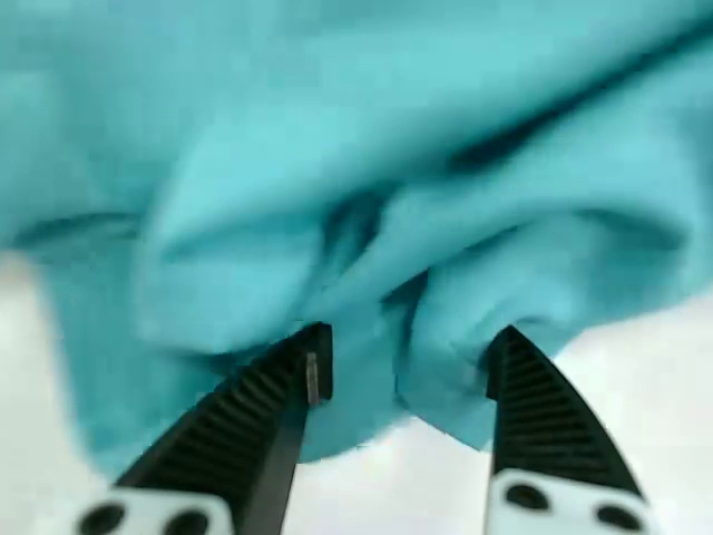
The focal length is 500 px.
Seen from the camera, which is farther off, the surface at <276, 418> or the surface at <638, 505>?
the surface at <276, 418>
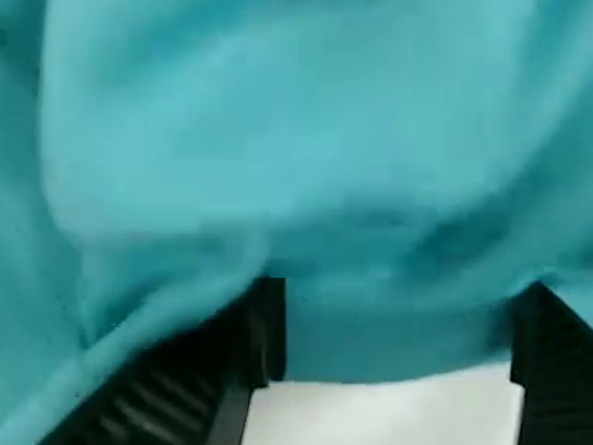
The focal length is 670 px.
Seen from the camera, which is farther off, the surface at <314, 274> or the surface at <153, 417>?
the surface at <314, 274>
